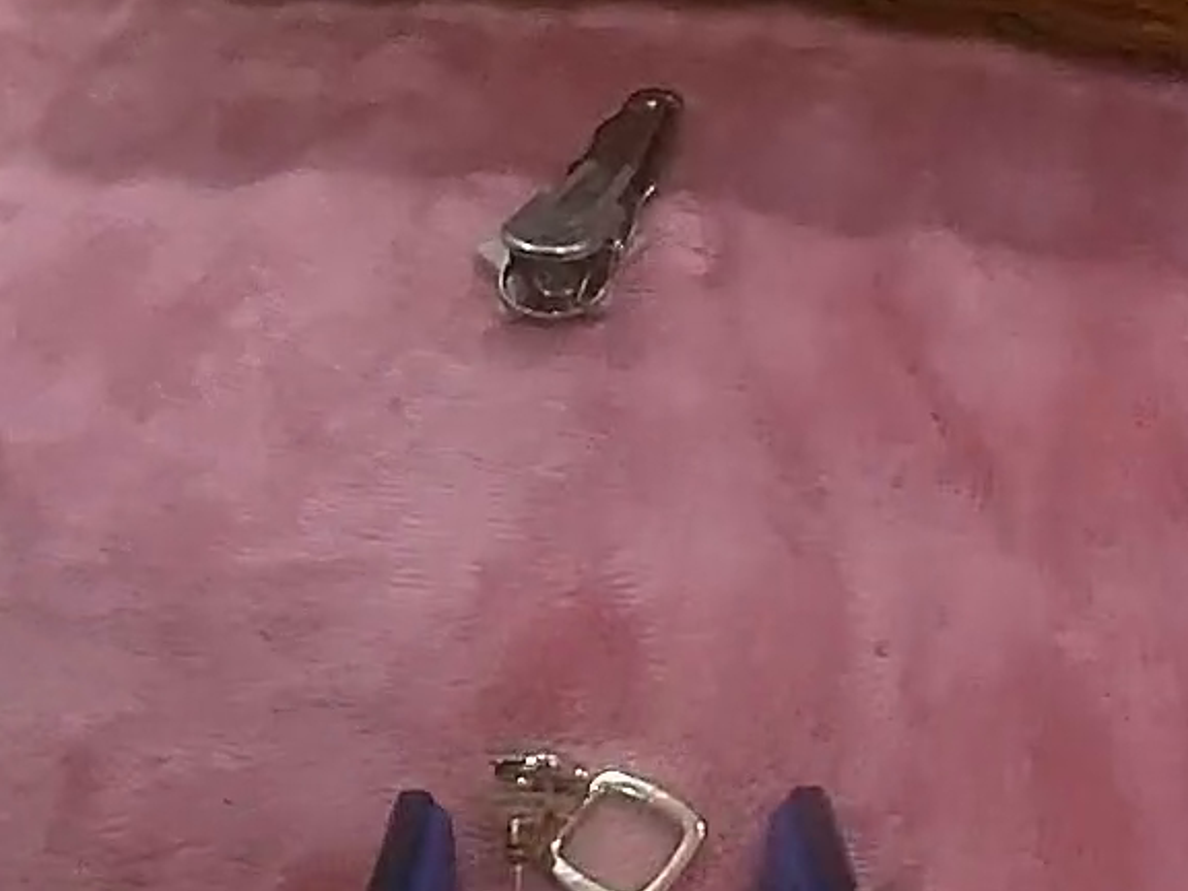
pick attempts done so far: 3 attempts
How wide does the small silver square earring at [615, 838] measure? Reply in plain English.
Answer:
The small silver square earring at [615, 838] is roughly 1.4 centimeters across.
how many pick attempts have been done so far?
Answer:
3 attempts have been done so far.
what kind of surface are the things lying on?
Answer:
a soft pink fuzzy fabric
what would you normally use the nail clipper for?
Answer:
it's used for trimming fingernails and toenails.
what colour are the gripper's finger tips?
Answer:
the gripper's finger tips are dark blue.
